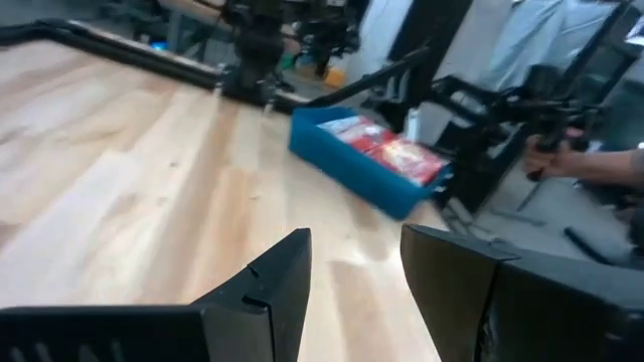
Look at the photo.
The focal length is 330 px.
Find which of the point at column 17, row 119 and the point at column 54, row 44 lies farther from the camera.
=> the point at column 54, row 44
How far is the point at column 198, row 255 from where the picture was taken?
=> ~11.0 inches
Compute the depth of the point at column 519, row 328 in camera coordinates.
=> ~2.0 inches
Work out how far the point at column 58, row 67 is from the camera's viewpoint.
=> ~17.4 inches
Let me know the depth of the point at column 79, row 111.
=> ~14.8 inches
